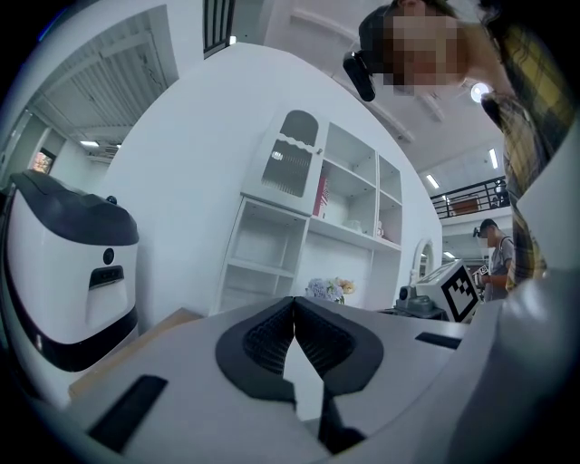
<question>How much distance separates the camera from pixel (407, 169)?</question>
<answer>1353mm</answer>
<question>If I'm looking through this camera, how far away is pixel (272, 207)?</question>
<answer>528mm</answer>
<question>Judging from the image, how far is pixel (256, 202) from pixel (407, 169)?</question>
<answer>1958mm</answer>
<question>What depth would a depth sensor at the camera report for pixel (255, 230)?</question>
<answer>731mm</answer>
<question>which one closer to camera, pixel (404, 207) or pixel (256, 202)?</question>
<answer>Pixel (256, 202)</answer>
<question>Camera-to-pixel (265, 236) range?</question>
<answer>744mm</answer>
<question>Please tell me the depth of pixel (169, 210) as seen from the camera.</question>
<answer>598mm</answer>
